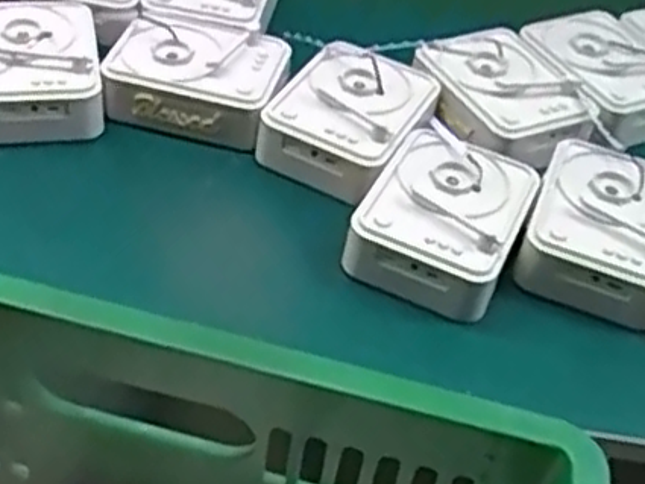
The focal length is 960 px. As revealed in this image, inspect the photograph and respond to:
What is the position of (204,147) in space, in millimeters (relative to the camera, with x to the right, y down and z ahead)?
(-87, -69, 704)

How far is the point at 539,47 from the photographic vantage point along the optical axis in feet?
2.569

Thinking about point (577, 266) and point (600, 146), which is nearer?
point (577, 266)

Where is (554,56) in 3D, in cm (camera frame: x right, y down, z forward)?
(18.4, -14.7, 77.1)

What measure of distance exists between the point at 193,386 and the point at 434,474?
0.437 feet

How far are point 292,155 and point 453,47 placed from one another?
18.6 centimetres

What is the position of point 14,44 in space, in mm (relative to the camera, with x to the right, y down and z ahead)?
(-226, -145, 699)

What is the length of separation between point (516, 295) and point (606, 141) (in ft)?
0.442

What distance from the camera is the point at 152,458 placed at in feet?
1.833

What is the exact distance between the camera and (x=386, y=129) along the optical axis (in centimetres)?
66.3

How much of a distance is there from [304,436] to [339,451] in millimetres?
20

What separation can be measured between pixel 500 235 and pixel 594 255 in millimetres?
59

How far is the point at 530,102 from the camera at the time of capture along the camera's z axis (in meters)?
0.725

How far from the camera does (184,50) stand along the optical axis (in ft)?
2.355

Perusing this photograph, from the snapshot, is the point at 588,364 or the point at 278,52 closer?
the point at 588,364

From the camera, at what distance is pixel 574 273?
0.614 metres

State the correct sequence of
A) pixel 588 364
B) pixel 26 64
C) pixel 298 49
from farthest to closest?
pixel 298 49 → pixel 26 64 → pixel 588 364

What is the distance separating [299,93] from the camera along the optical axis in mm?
693

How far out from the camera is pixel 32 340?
52.0 cm

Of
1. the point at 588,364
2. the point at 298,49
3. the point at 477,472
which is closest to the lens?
the point at 477,472

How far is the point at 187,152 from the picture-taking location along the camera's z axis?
709 mm

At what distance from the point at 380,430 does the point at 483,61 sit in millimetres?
376

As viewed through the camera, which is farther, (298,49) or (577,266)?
(298,49)
